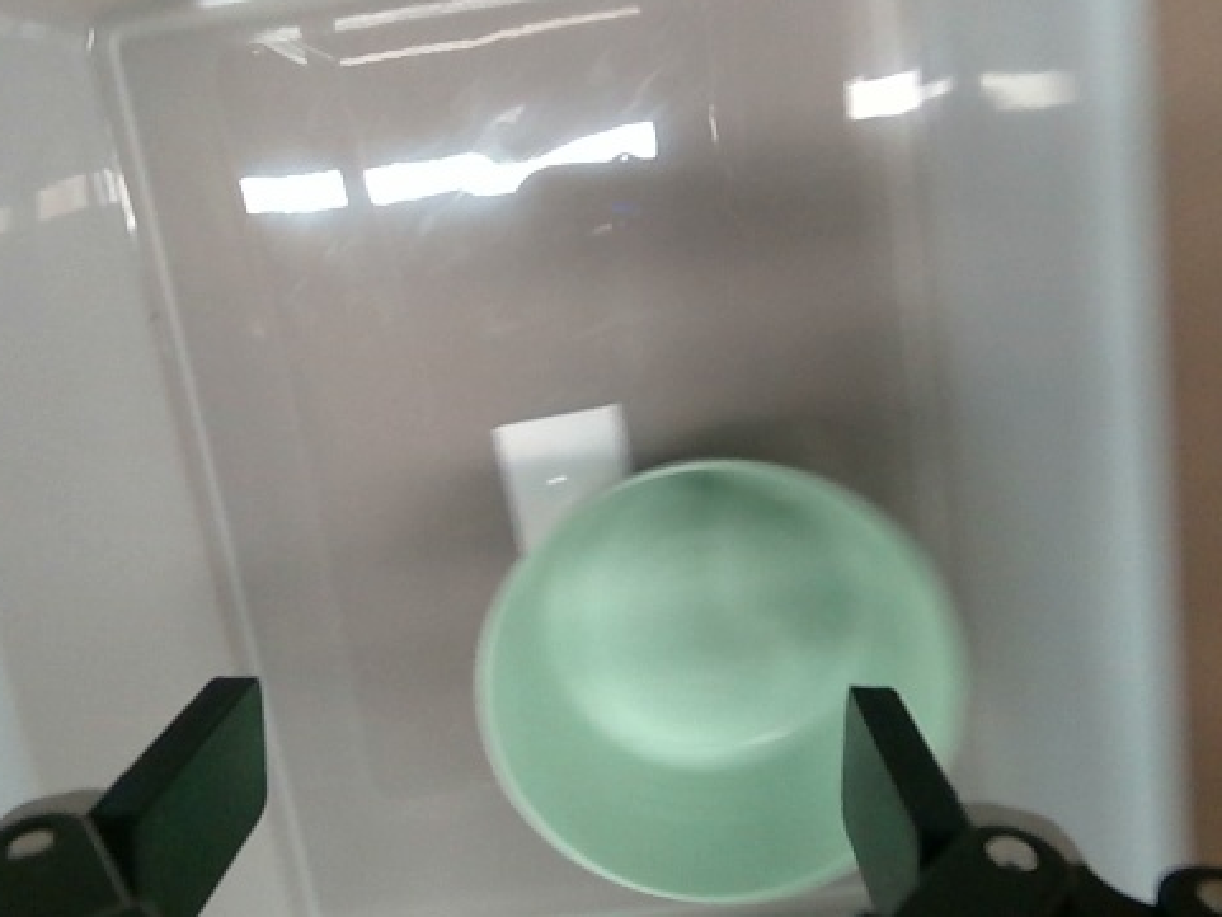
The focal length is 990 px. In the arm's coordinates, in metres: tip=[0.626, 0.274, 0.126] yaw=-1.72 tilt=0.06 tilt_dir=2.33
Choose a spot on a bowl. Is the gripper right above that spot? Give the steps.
Bowl: pixel (720, 676)
Going straight down, the gripper lands at: (601, 526)
Gap right in the picture ≈ 0.034 m
Gap up in the picture ≈ -0.047 m
Picture right, in the arm's axes = (cos(yaw), sin(yaw)) = (cos(-1.72), sin(-1.72)) = (-0.149, -0.989)
Picture up, in the arm's axes = (-sin(yaw), cos(yaw)) = (0.989, -0.149)
Move = gap right * picture right + gap up * picture up = 0.034 * (-0.149, -0.989) + (-0.047) * (0.989, -0.149) = (-0.052, -0.027) m
Target = tip + move = (0.626, 0.274) + (-0.052, -0.027) = (0.574, 0.247) m
Length of the move = sqrt((-0.052)^2 + (-0.027)^2) = 0.059 m
Lined up (within 0.02 m)? 0.059 >= 0.02, so no
